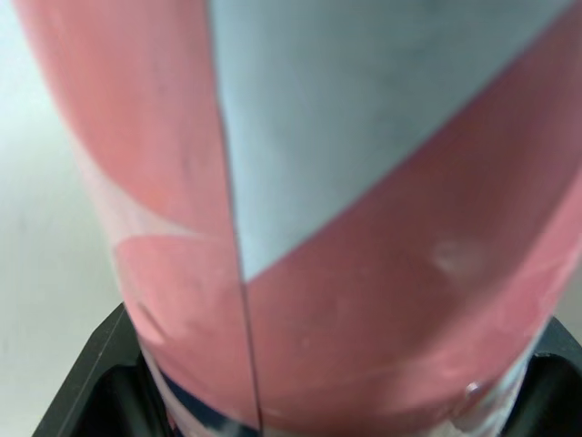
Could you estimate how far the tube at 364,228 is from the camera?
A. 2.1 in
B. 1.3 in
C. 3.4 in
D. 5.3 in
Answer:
A. 2.1 in
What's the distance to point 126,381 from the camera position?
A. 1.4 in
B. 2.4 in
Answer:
B. 2.4 in
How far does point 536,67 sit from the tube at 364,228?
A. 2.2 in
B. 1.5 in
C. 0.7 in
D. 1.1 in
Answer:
B. 1.5 in
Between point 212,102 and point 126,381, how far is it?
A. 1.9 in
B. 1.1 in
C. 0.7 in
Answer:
A. 1.9 in
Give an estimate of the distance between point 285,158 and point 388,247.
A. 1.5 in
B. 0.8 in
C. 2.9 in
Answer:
B. 0.8 in
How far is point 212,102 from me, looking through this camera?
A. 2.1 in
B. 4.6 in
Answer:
A. 2.1 in
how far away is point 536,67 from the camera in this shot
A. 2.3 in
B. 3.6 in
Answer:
A. 2.3 in
